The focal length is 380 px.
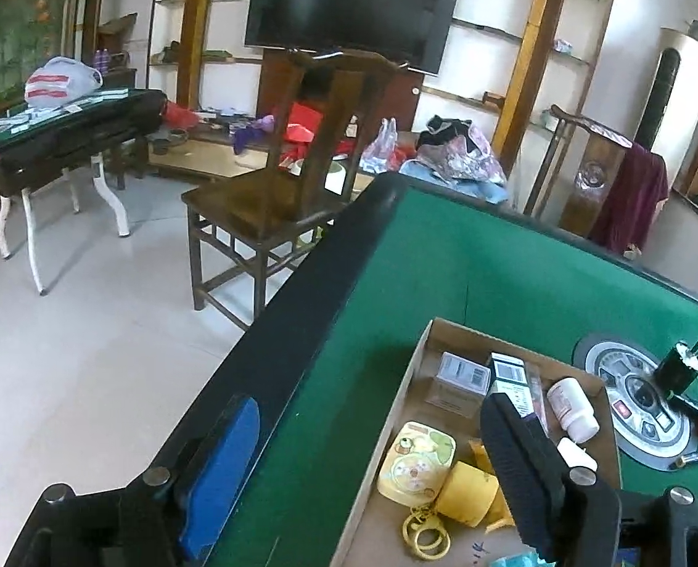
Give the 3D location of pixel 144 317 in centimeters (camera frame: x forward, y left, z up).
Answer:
(122.9, 74.3, -11.5)

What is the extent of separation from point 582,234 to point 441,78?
1.23 meters

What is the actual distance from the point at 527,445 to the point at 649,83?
94.03 inches

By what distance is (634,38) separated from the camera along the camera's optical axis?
1.28 m

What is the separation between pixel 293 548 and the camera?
0.19m

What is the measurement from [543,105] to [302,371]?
2.14 meters

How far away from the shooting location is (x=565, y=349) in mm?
385

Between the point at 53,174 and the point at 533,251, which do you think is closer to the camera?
the point at 533,251

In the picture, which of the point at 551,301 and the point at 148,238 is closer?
the point at 551,301

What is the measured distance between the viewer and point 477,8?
158.9 cm

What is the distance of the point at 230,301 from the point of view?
136.7cm

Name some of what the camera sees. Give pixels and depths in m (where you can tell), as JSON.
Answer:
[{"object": "television", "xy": [353, 7], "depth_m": 1.673}, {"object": "wooden chair", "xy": [285, 182]}]

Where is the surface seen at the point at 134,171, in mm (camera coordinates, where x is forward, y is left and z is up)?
(2167, 1434, 763)

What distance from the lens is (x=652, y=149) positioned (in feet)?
4.40

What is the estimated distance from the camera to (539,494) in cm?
6.4

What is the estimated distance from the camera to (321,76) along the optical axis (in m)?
2.03

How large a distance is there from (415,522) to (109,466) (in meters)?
0.95

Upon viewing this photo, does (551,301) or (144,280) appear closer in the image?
(551,301)
